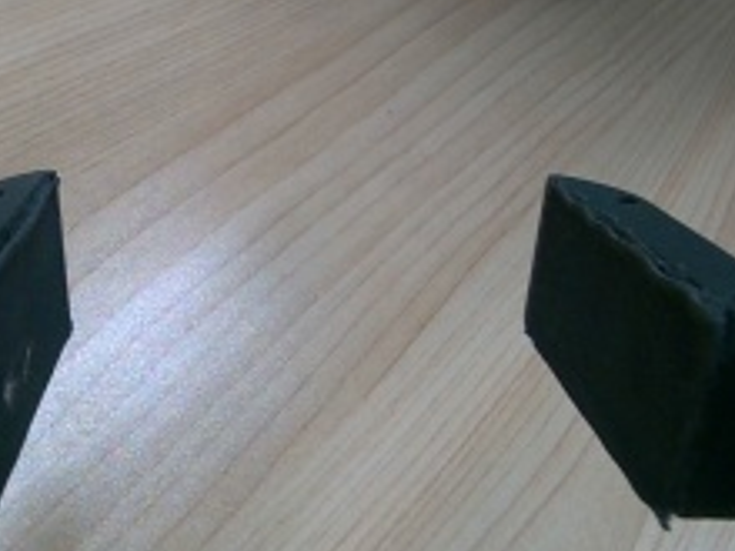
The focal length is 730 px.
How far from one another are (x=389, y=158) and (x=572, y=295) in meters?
0.115

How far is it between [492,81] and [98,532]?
182 millimetres

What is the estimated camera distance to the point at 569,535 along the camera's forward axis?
0.174m

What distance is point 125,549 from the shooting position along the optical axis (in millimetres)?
137

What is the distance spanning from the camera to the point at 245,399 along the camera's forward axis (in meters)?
0.161

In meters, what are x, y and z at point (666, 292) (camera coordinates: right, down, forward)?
(0.032, 0.002, 0.085)

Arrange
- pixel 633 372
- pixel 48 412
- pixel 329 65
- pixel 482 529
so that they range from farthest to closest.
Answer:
pixel 329 65 > pixel 482 529 > pixel 48 412 > pixel 633 372

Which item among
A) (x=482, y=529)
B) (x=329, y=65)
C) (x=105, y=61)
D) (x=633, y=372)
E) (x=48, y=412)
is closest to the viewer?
(x=633, y=372)

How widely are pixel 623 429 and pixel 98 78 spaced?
0.158 m

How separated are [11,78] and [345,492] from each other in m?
0.134

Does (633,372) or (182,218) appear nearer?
(633,372)

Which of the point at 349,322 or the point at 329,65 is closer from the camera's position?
the point at 349,322

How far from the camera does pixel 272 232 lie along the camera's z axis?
184mm

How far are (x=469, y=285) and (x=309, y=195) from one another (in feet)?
0.160

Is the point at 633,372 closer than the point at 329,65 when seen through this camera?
Yes

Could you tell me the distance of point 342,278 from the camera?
185 millimetres

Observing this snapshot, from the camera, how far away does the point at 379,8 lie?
0.244m

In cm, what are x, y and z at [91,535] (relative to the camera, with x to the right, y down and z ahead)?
(-5.3, 5.0, 13.5)

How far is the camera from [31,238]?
87 millimetres

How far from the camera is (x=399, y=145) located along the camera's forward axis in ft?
0.708

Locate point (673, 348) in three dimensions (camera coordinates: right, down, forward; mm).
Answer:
(33, 8, 85)

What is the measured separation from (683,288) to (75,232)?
13.1 cm

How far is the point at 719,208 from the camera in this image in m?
0.251
